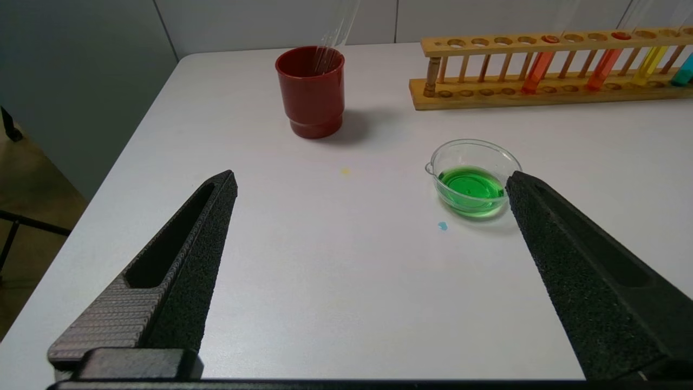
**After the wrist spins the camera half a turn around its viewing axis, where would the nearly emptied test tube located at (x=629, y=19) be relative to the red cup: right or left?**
left

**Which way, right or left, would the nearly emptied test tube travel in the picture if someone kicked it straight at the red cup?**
left

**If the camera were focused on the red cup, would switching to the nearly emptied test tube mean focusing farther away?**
yes

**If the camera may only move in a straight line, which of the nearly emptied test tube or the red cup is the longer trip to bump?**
the nearly emptied test tube

